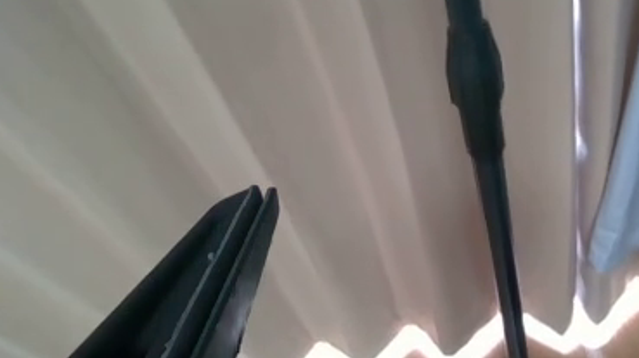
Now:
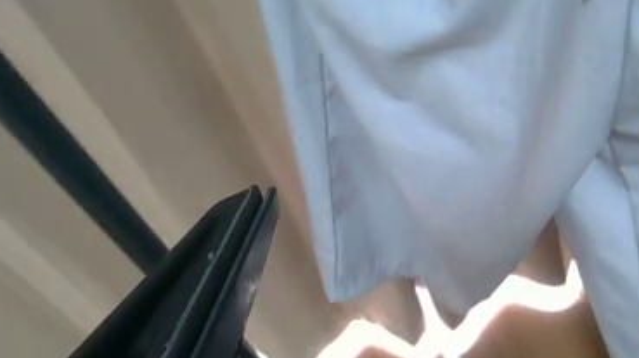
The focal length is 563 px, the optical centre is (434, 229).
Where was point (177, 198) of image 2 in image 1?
[431, 201]
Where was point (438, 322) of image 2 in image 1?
[584, 316]
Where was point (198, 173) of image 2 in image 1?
[450, 183]
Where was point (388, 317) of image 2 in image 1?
[546, 310]
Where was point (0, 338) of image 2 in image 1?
[251, 298]
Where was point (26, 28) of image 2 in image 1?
[385, 68]
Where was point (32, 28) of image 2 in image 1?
[388, 68]
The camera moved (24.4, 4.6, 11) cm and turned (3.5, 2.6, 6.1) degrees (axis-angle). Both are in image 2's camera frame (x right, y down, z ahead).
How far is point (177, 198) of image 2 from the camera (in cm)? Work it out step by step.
In image 1: (431, 201)
Lens distortion: small
Corrected for the turn = (431, 201) rotated by (-3.5, -2.6, -6.1) degrees = (404, 237)
Disparity in x = 404 − 177 = 227 px
Pixels from centre = 404 − 434 = -30 px
Depth = (focal length × move right − pixels from centre × move ahead) ÷ disparity = (563 × 24.4 − (-30) × 11) ÷ 227 = (13737.2 − (-330)) ÷ 227 = 14067.2 ÷ 227 = 62.0 cm
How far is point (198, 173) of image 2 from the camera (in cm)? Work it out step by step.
In image 1: (450, 183)
Lens distortion: small
Corrected for the turn = (450, 183) rotated by (-3.5, -2.6, -6.1) degrees = (421, 217)
Disparity in x = 421 − 198 = 223 px
Pixels from centre = 421 − 434 = -13 px
Depth = (focal length × move right − pixels from centre × move ahead) ÷ disparity = (563 × 24.4 − (-13) × 11) ÷ 223 = (13737.2 − (-143)) ÷ 223 = 13880.2 ÷ 223 = 62.2 cm
